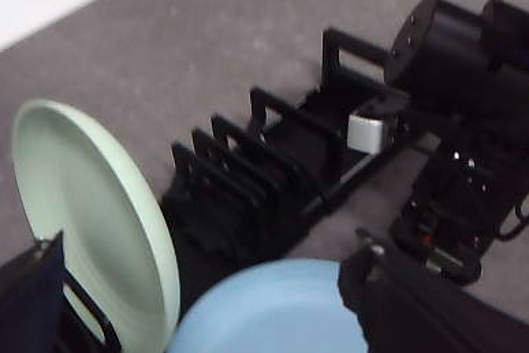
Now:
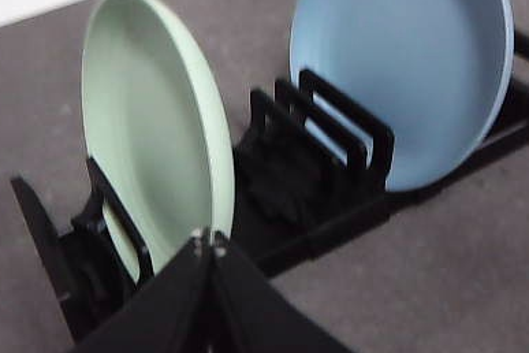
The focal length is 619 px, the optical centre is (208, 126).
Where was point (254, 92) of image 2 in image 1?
[176, 147]
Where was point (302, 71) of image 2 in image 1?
[214, 119]
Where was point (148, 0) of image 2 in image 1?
[67, 112]
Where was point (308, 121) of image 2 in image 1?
[227, 164]
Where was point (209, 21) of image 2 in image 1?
[118, 62]
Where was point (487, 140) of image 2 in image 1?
[378, 148]
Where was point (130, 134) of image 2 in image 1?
[70, 207]
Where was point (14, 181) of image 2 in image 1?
out of view
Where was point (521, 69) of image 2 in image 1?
hidden
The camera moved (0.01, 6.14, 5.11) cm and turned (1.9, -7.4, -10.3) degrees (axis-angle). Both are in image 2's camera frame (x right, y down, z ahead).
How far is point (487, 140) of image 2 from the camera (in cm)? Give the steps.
Match in image 1: (378, 148)
Lens distortion: small
Without the rotation = (378, 148) rotated by (-1.9, 7.4, 10.3) degrees = (459, 209)
Parallax in y = 209 - 140 = 69 px
Pixels from centre = 209 - 126 = 83 px
Depth = (focal length · move down - pixels from centre · move ahead) / parallax = (619 · 6.14 - 83 · 5.11) / 69 = (3800.66 - 424.13) / 69 = 3376.53 / 69 = 48.9 cm
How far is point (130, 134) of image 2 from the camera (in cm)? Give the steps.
Match in image 1: (70, 207)
Lens distortion: small
Without the rotation = (70, 207) rotated by (-1.9, 7.4, 10.3) degrees = (137, 207)
Parallax in y = 207 - 134 = 73 px
Pixels from centre = 207 - 126 = 81 px
Depth = (focal length · move down - pixels from centre · move ahead) / parallax = (619 · 6.14 - 81 · 5.11) / 73 = (3800.66 - 413.91) / 73 = 3386.75 / 73 = 46.4 cm
